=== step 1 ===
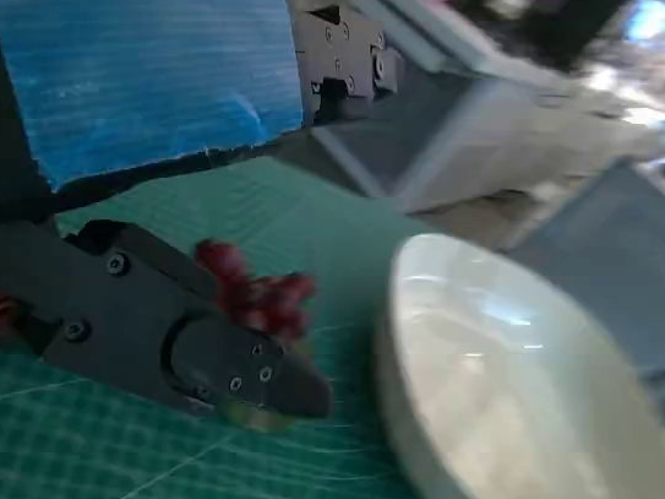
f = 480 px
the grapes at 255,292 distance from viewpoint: 255 millimeters
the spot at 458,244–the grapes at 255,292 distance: 213 millimeters
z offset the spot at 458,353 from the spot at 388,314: 108 millimeters
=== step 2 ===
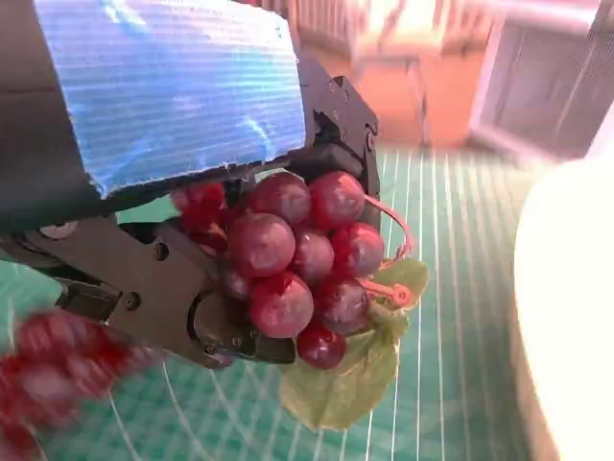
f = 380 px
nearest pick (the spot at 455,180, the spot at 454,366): the spot at 454,366
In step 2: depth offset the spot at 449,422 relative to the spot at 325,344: 55 millimeters
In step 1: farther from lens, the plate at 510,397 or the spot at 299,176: the spot at 299,176
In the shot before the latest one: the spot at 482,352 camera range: 418 millimeters
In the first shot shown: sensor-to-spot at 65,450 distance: 205 millimeters
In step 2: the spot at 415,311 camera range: 210 millimeters
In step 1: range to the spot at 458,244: 407 millimeters
